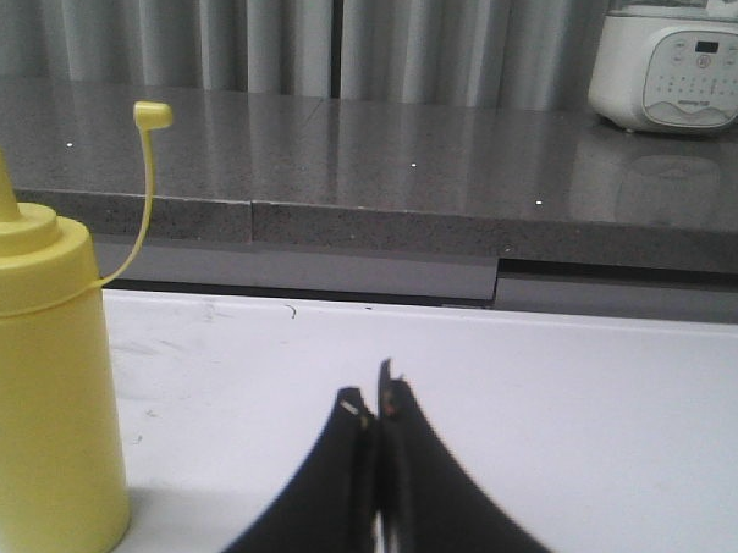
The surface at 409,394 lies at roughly 4.2 inches from the camera.
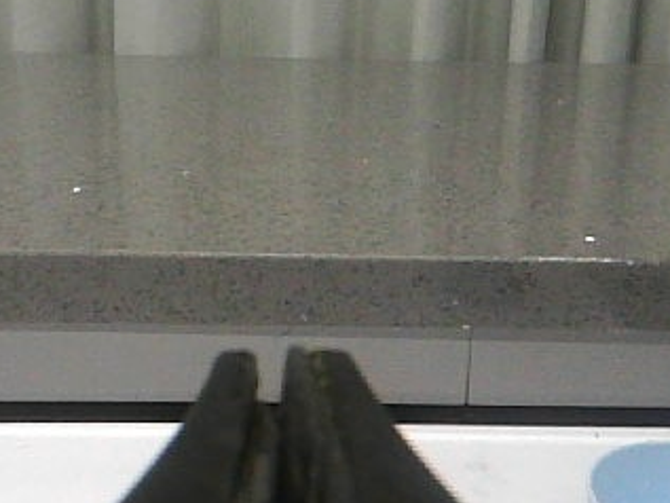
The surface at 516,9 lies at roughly 44.3 inches from the camera.
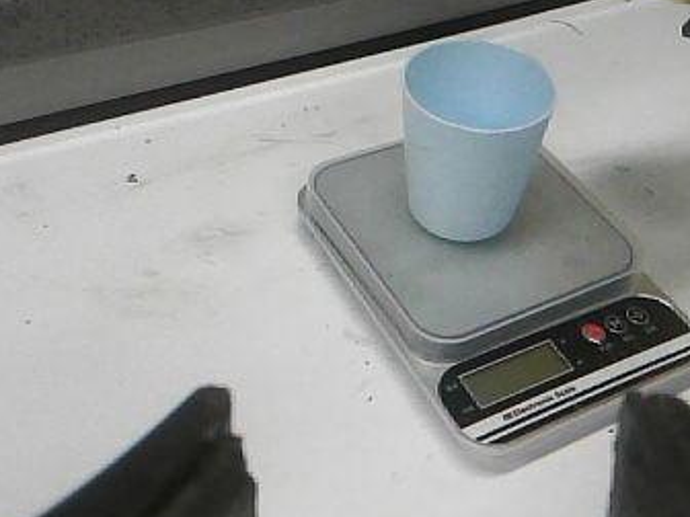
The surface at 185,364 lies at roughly 19.8 inches from the camera.
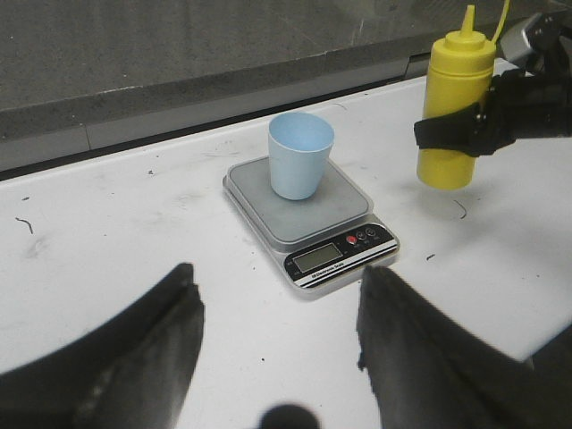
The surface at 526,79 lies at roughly 15.8 inches from the camera.
